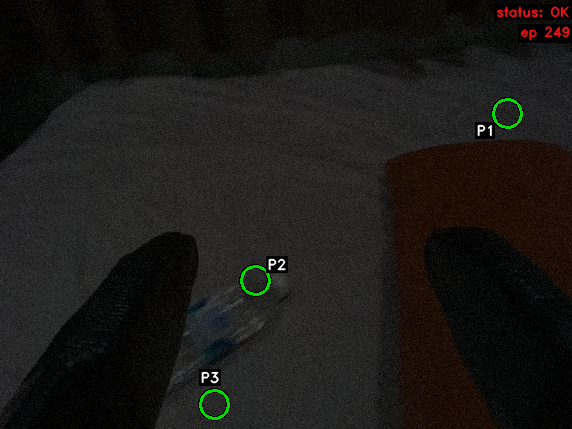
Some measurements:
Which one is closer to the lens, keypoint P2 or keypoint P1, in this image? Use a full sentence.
The nearer to the camera, of keypoint P2 and keypoint P1, is keypoint P2.
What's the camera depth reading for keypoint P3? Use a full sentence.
The range from the camera to keypoint P3 is 0.310 meters.
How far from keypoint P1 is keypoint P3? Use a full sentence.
The vector from keypoint P3 to keypoint P1 has a length of 0.699 meters.
